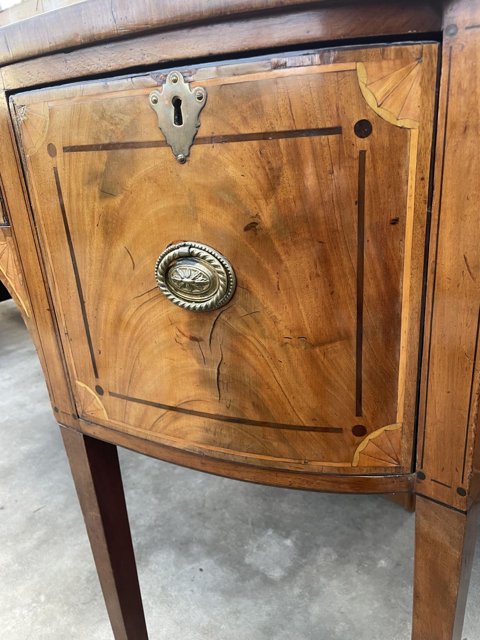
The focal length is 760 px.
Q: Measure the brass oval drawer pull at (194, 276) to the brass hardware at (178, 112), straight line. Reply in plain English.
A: It comes to 5.0 inches.
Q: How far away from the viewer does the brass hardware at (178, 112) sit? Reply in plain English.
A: 22.7 inches, roughly.
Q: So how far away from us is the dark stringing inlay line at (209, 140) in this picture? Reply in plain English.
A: 22.6 inches from the camera.
